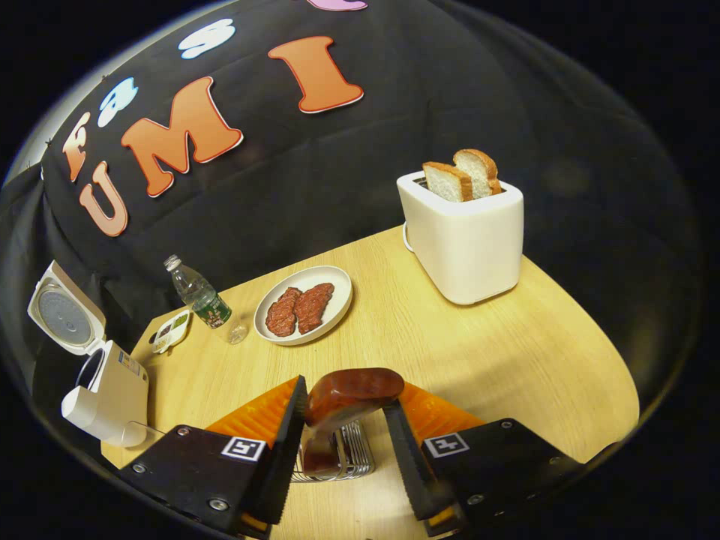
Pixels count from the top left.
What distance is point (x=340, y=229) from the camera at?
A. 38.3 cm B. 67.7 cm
B.

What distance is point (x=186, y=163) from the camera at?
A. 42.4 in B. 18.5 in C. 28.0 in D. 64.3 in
B.

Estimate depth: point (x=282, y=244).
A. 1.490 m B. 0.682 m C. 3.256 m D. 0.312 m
B.

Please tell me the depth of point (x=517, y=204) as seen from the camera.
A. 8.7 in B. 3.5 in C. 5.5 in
A.

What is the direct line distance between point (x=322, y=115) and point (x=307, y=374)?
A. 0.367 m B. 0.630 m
B.

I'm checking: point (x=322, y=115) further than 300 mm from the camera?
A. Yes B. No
A.

